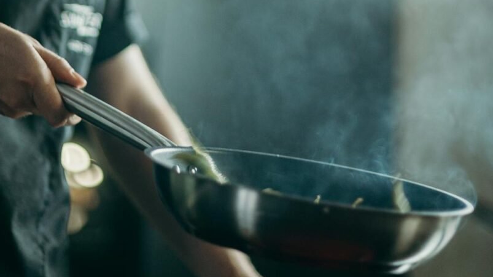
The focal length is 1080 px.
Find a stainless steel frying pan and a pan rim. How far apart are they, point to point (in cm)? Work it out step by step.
Stainless steel frying pan: at (300, 203), depth ≈ 86.3 cm
Pan rim: at (361, 209), depth ≈ 85.4 cm
Difference across the image ≈ 4.8 cm
Depth difference = 86.3 - 85.4 = 0.9 cm
Total distance = sqrt(difference across the image^2 + depth difference^2) = sqrt(4.8^2 + 0.9^2) = 4.9 cm
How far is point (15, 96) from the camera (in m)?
1.039
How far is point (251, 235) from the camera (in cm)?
89.5
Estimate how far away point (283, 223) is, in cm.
87.6
